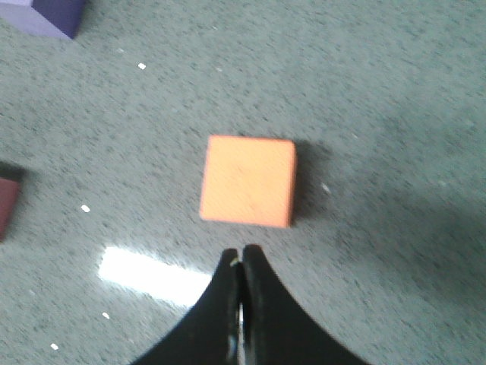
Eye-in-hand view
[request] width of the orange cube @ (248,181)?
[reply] about 6.3 centimeters
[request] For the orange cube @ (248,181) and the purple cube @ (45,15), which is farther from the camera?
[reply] the purple cube
